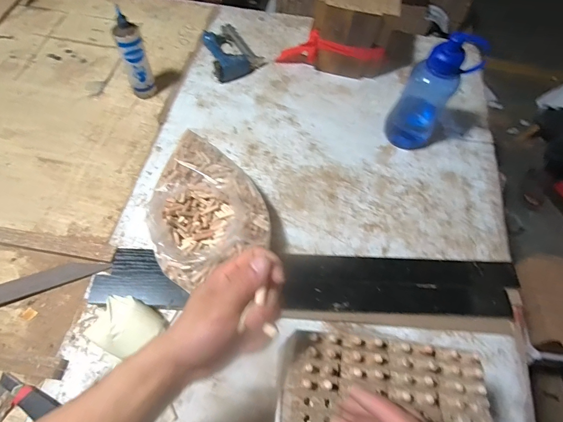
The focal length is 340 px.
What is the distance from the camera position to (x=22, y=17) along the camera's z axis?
0.947m

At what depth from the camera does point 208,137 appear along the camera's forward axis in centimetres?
81.0

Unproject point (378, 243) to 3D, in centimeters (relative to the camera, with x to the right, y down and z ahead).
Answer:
(20.1, 6.9, 72.4)

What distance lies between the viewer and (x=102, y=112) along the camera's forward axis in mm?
831

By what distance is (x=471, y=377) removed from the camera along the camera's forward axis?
1.202 feet

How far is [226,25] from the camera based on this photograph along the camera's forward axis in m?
0.994

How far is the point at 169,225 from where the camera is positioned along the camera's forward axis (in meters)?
0.609

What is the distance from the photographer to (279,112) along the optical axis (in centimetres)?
87.1

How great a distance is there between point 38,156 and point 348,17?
0.786 m

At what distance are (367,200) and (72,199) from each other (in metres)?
0.644

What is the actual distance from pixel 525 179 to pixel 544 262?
1.025 m

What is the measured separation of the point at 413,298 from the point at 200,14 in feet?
3.222

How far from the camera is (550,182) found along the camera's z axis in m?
1.707

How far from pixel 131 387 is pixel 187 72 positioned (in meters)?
0.823

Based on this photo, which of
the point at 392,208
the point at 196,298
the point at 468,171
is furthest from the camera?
the point at 468,171

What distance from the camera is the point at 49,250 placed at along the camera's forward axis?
0.641 meters

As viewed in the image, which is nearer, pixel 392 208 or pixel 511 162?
pixel 392 208

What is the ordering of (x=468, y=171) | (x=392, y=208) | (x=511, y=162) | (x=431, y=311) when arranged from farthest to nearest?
(x=511, y=162)
(x=468, y=171)
(x=392, y=208)
(x=431, y=311)

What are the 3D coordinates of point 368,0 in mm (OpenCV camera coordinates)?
(197, -484, 797)

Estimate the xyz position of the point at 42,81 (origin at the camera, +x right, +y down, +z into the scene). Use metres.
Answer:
(-0.625, -0.338, 0.856)

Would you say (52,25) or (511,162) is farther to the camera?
(511,162)

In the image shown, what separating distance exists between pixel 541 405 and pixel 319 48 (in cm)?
152.2

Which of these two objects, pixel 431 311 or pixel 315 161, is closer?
pixel 431 311
